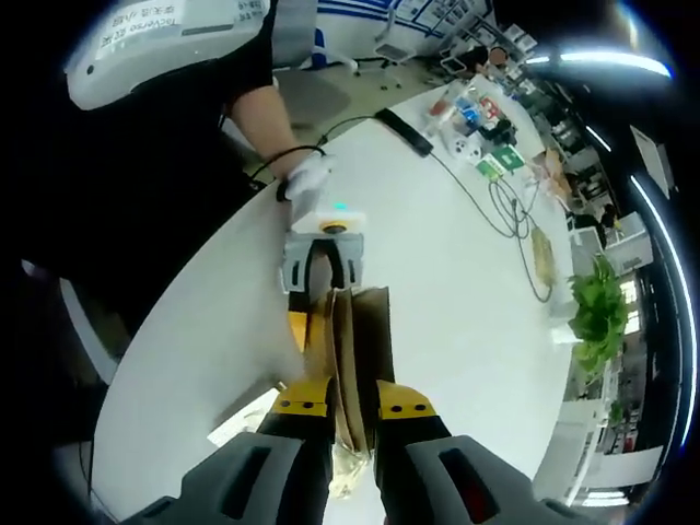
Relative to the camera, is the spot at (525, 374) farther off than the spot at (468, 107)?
No.
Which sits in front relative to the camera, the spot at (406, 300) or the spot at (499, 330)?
The spot at (406, 300).
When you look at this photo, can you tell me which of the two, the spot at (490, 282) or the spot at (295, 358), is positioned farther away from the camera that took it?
The spot at (490, 282).
